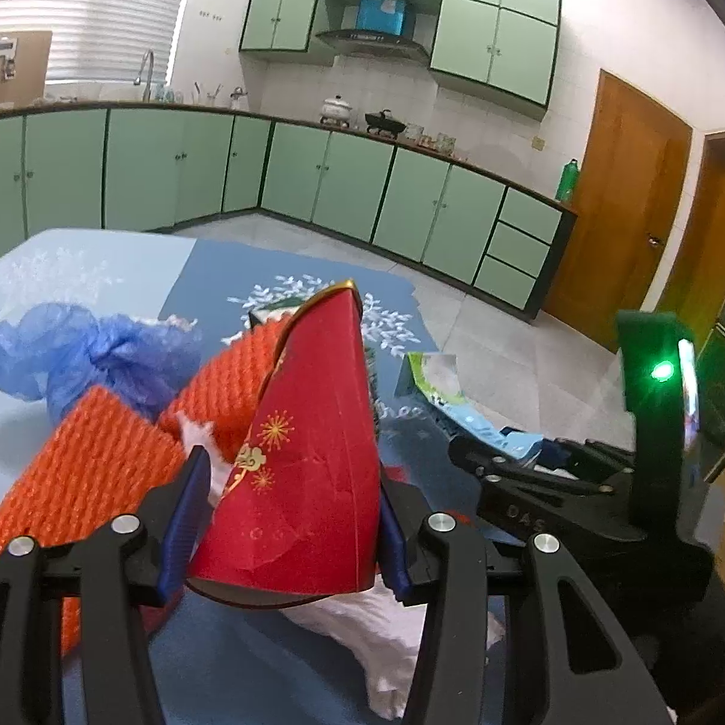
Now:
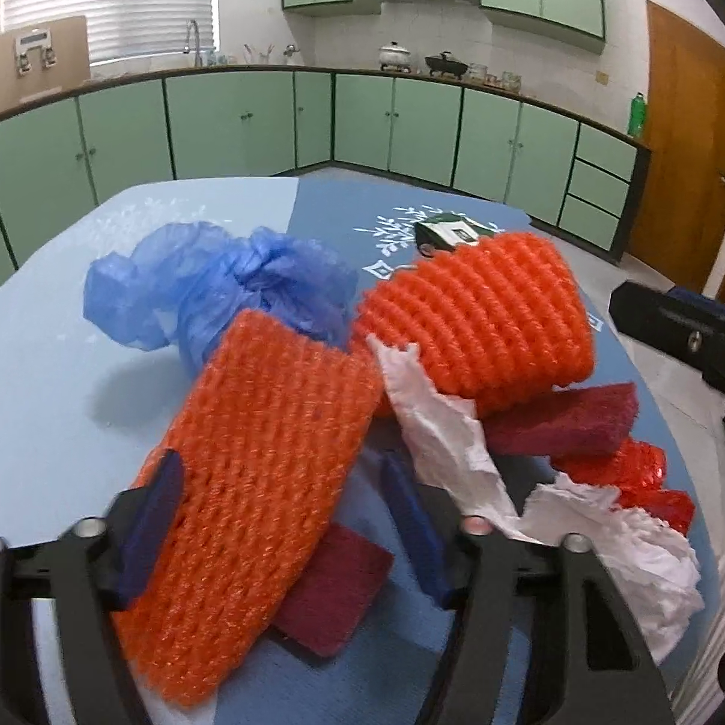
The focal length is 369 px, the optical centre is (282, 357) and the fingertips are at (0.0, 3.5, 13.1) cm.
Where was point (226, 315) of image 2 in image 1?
[79, 387]
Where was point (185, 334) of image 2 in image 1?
[50, 398]
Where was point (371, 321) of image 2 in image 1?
[186, 398]
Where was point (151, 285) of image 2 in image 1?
[30, 353]
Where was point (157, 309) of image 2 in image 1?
[34, 372]
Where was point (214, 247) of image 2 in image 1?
[82, 325]
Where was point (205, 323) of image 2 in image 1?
[63, 392]
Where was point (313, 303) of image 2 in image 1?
[150, 381]
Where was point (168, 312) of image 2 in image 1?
[42, 374]
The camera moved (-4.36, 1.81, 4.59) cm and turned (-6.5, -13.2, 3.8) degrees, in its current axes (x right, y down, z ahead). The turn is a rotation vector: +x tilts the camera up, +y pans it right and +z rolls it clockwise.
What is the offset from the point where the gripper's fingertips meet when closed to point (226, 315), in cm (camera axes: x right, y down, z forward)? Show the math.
Same point in image 1: (79, 387)
Lens distortion: too large to triangulate
Depth by eye ≈ 14.9 cm
Right of the camera = (x − centre x) × depth / focal length = (226 − 282) × 14.9 / 369 = -2.3 cm
Down from the camera = (y − centre y) × depth / focal length = (315 − 357) × 14.9 / 369 = -1.7 cm
Offset = (right, down, depth) − fingertips = (-2.3, -1.7, 14.9) − (0.0, 3.5, 13.1) = (-2.3, -5.2, 1.8) cm
Would the fingertips close on that exact spot? no
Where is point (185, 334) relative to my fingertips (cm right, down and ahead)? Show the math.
Same point in image 1: (50, 398)
Lens distortion: too large to triangulate
Depth by eye ≈ 14.8 cm
Right of the camera = (x − centre x) × depth / focal length = (185 − 282) × 14.8 / 369 = -3.9 cm
Down from the camera = (y − centre y) × depth / focal length = (334 − 357) × 14.8 / 369 = -0.9 cm
Offset = (right, down, depth) − fingertips = (-3.9, -0.9, 14.8) − (0.0, 3.5, 13.1) = (-3.9, -4.4, 1.7) cm
Would the fingertips close on that exact spot? no
